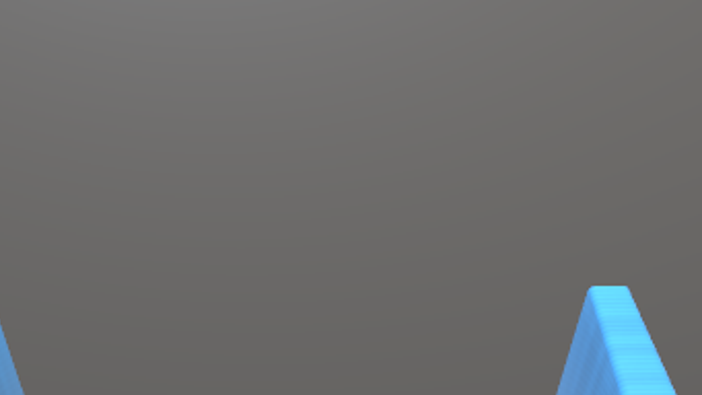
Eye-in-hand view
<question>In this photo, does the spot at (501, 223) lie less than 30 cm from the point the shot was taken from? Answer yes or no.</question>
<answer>Yes</answer>
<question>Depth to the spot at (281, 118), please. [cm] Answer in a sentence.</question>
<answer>The estimated depth of the spot at (281, 118) from the camera is 19.6 cm.</answer>
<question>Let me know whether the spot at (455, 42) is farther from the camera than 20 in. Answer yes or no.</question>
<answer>No</answer>
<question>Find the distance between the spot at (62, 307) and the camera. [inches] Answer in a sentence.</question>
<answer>The spot at (62, 307) appears at a camera distance of 8.8 in.</answer>
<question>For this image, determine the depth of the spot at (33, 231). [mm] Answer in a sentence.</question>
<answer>The distance from the camera to the spot at (33, 231) is 211 mm.</answer>
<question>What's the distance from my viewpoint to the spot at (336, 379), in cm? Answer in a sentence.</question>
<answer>The spot at (336, 379) lies at roughly 23.7 cm from the camera.</answer>
